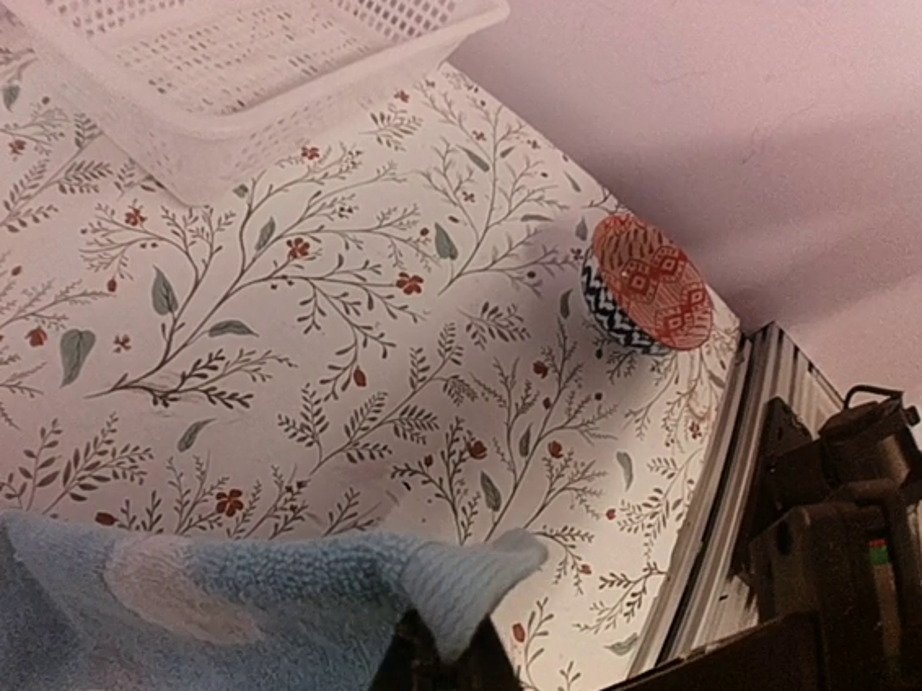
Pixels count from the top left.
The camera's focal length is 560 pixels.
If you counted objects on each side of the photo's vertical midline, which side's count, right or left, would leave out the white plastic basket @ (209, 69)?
right
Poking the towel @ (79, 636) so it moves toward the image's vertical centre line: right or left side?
left
